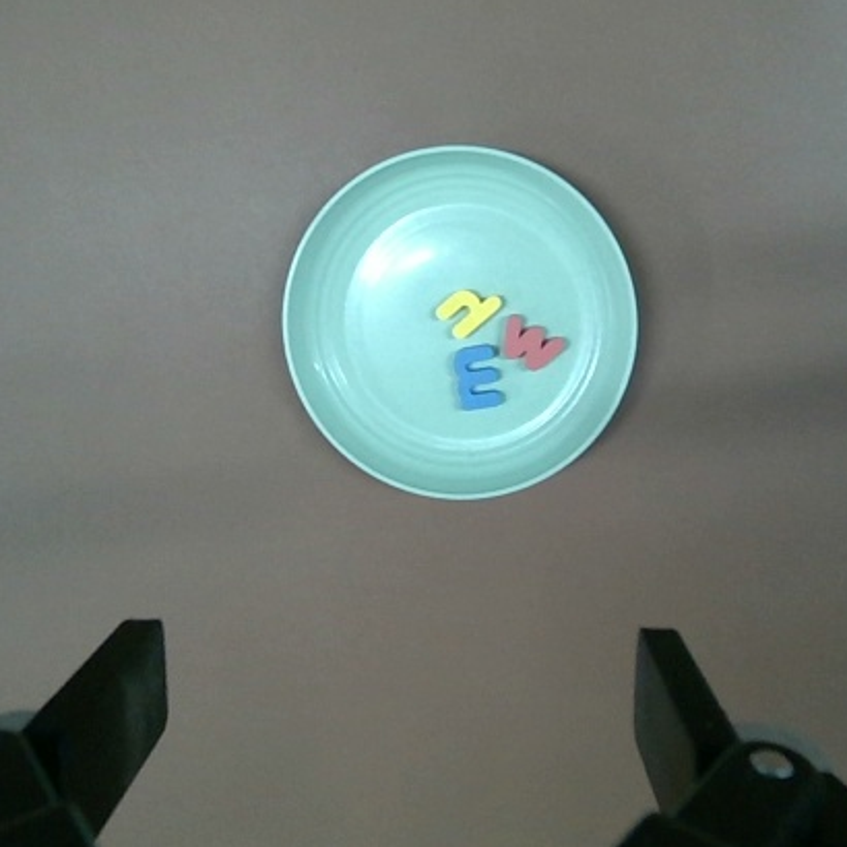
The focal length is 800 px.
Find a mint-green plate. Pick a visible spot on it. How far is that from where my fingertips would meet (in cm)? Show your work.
Where the fingertips would meet: pixel (402, 666), depth ≈ 16.4 cm
Mint-green plate: pixel (449, 220), depth ≈ 46.3 cm
Ahead = object depth - fingertip depth = 46.3 - 16.4 = 29.9 cm
Right of the fingertips ≈ 0.8 cm
Down from the fingertips ≈ -14.5 cm
Total distance = √(ahead² + right² + down²) = √(29.9² + 0.8² + (-14.5)²) = 33.2 cm
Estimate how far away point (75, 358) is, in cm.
50.5
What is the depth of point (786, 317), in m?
0.457
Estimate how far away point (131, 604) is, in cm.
53.0
